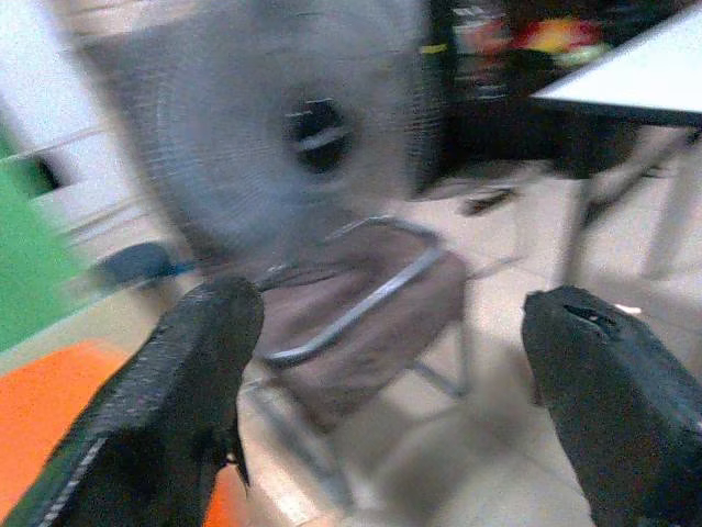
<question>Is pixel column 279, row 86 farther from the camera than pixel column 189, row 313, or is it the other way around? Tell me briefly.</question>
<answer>Pixel column 279, row 86.</answer>
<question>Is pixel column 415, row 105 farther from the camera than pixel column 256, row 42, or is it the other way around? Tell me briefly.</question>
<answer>Pixel column 415, row 105.</answer>
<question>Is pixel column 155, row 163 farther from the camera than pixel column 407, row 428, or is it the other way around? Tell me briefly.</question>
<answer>Pixel column 407, row 428.</answer>
